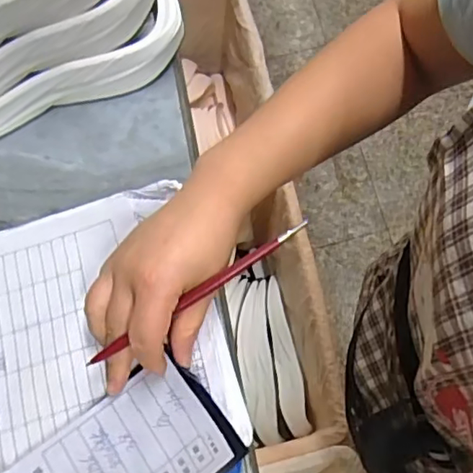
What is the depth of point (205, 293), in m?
0.359
